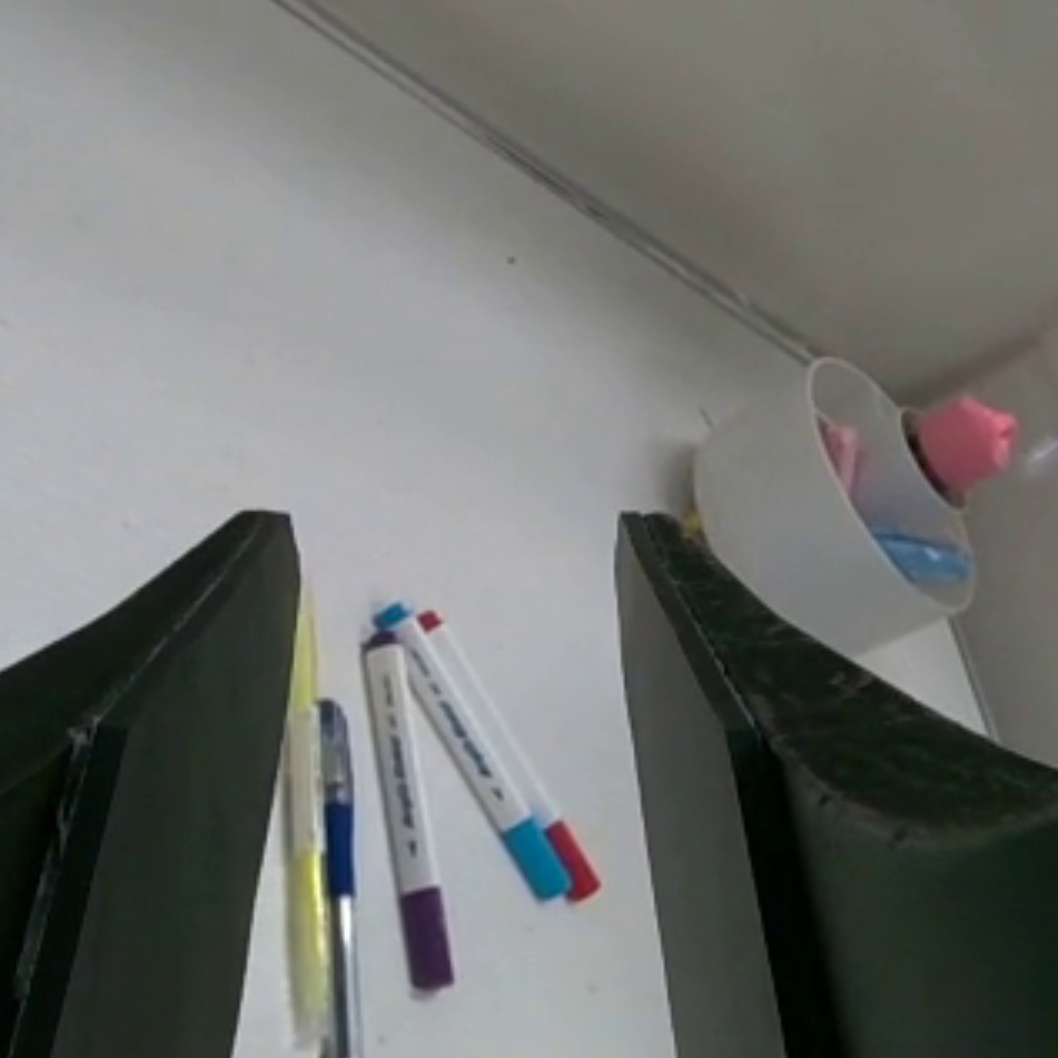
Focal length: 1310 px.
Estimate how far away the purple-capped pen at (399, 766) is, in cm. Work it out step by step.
True span ≈ 12.1 cm
Edge pixels: (380, 636), (434, 989)
Span in the image = √((434 − 380)² + (989 − 636)²) = 357 px
Depth = focal length × true span / span in the image = 1310 × 12.1 / 357 = 44.4 cm
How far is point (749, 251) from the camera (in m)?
0.922
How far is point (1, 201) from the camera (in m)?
0.456
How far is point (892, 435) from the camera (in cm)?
64.7
